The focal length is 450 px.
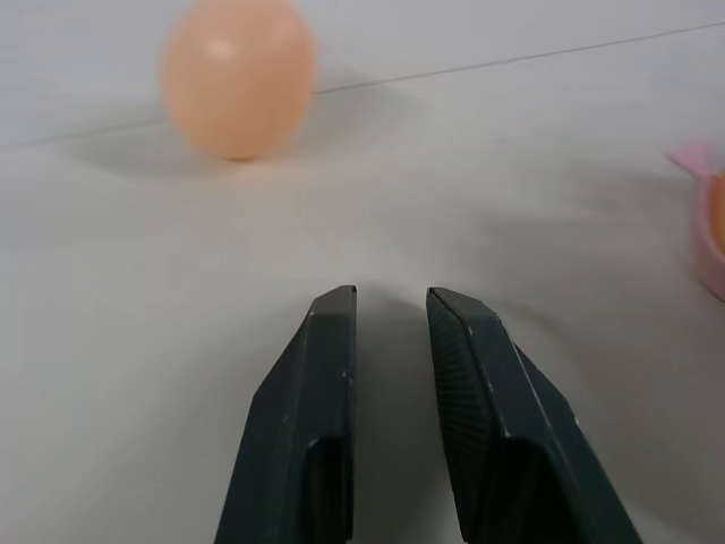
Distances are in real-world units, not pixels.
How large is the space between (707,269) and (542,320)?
44mm

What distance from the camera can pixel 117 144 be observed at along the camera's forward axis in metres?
0.146

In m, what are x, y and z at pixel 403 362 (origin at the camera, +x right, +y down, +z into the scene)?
(0.009, 0.018, 0.094)

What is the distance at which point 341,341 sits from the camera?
7.0cm

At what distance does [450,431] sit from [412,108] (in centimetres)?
13.0

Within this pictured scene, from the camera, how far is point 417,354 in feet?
0.316

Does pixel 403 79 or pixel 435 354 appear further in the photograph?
pixel 403 79

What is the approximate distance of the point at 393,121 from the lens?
165 millimetres

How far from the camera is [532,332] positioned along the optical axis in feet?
0.336

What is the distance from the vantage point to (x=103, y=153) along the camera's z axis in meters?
0.144

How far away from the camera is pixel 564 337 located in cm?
10.2

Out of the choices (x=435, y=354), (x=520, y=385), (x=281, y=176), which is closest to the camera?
(x=520, y=385)

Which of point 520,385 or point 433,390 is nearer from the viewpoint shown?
point 520,385

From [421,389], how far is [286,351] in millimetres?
31

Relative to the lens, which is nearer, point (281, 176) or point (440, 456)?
point (440, 456)

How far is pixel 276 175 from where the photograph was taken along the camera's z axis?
138 mm

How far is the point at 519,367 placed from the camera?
0.067 m

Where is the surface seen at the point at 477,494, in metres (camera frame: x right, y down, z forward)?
(0.016, 0.031, 0.064)

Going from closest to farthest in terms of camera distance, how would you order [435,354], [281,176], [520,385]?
[520,385]
[435,354]
[281,176]

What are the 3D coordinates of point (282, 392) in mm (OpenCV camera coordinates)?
(-12, 17, 66)

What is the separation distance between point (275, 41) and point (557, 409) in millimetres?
109

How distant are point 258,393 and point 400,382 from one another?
0.033m
